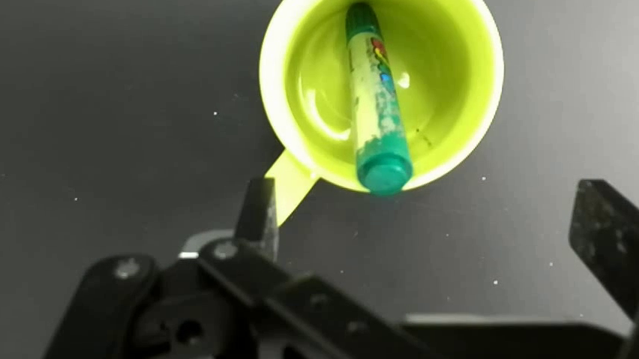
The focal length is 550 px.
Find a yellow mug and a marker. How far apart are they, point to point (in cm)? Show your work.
Yellow mug: pixel (456, 57), depth ≈ 22.6 cm
Marker: pixel (375, 87), depth ≈ 21.0 cm
Offset in the image plane ≈ 3.7 cm
Depth offset = 22.6 - 21.0 = 1.6 cm
Total distance = √(offset in the image plane² + depth offset²) = √(3.7² + 1.6²) = 4.0 cm
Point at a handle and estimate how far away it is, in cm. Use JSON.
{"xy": [294, 181], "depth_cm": 21.0}
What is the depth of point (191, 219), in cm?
29.7
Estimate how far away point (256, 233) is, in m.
0.125
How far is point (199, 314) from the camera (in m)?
0.113
